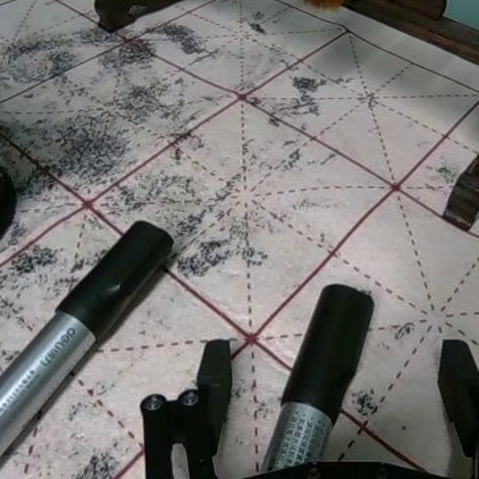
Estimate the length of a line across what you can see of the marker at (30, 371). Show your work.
True size ≈ 1.7 cm
Opposite edges: (15, 358), (54, 392)
Apparent size = √((54 - 15)² + (392 - 358)²) = 52 px
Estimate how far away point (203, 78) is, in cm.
29.8
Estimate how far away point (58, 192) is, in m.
0.235
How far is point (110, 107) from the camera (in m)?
0.278
